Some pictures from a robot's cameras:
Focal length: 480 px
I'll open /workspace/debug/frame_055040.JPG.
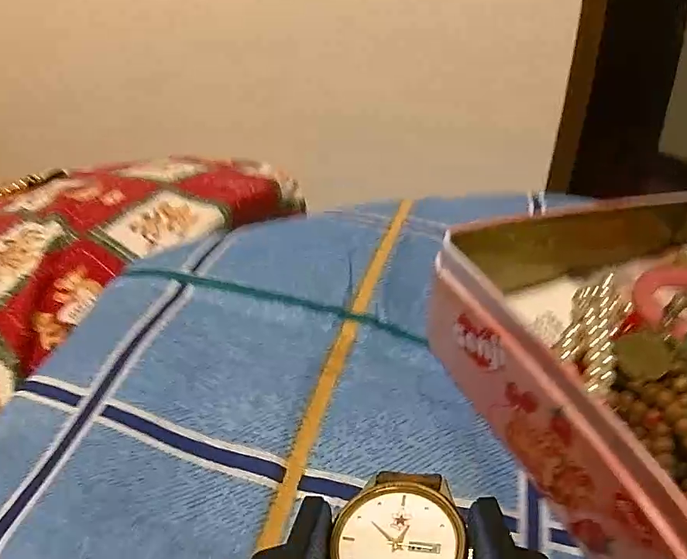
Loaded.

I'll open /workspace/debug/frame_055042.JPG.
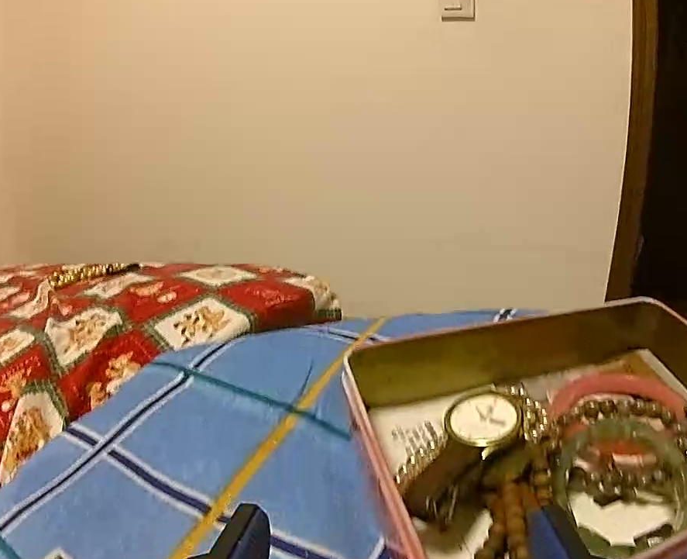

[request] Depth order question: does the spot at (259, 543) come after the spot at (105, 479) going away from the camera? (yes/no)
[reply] no
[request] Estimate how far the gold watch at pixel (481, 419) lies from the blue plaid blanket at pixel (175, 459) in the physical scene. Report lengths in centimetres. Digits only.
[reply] 15.5
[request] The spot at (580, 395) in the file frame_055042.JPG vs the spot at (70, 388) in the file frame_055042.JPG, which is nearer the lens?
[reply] spot at (580, 395) in the file frame_055042.JPG
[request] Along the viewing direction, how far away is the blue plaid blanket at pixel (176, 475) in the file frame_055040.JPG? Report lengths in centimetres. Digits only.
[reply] 13.8
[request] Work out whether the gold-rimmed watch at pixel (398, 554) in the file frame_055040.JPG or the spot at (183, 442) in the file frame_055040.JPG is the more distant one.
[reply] spot at (183, 442) in the file frame_055040.JPG
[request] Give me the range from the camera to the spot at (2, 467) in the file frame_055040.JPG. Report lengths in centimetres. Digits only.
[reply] 12.9
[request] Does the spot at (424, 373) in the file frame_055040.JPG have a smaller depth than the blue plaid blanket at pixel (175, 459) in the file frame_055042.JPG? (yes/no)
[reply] yes
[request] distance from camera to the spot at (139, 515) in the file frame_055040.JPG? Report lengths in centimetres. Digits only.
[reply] 12.4
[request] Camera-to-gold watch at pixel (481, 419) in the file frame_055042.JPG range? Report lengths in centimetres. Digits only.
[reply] 19.8
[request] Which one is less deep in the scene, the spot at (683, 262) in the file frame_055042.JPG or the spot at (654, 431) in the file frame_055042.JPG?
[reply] spot at (654, 431) in the file frame_055042.JPG
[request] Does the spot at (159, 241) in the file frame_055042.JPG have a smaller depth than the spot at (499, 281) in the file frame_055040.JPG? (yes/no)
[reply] no
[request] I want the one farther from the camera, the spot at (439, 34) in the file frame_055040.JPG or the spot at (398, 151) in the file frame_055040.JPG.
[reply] spot at (398, 151) in the file frame_055040.JPG
